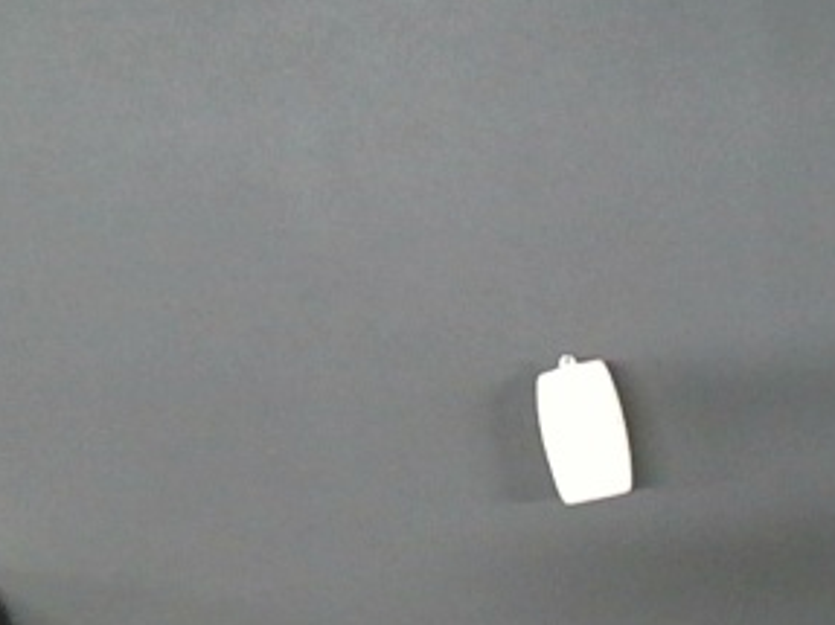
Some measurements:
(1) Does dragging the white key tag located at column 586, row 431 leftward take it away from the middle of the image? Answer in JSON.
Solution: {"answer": "no"}
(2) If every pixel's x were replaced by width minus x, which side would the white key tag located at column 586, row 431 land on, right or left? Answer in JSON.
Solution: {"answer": "left"}
